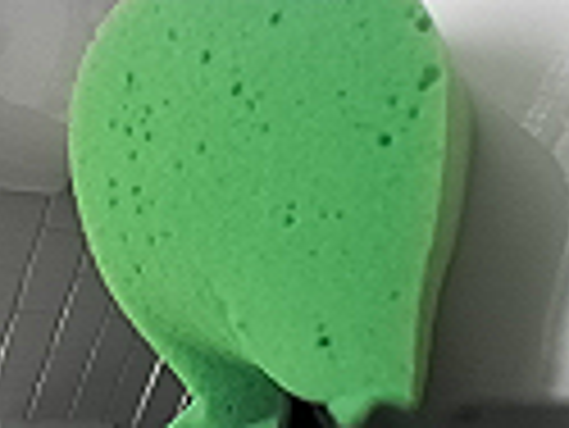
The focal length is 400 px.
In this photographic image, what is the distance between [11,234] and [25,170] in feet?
0.73

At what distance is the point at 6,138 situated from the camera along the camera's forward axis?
39.8 cm

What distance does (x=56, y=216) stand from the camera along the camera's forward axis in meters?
0.63

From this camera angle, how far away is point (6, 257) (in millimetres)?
604

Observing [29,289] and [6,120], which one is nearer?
[6,120]

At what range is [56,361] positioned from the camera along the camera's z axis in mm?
725

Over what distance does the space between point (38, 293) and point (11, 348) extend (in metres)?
0.11

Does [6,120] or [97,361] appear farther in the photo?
[97,361]

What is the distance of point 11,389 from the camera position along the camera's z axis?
2.249 feet

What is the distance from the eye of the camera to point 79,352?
2.466ft

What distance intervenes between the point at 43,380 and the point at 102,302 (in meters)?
0.18

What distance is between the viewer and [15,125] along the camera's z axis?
39.1cm

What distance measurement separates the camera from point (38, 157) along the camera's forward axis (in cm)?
43.1

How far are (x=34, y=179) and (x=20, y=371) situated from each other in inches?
17.36

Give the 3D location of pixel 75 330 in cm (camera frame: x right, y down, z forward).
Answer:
(-39.9, 22.2, 72.8)

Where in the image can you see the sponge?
[261,193]

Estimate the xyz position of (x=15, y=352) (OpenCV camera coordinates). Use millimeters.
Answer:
(-475, 246, 667)
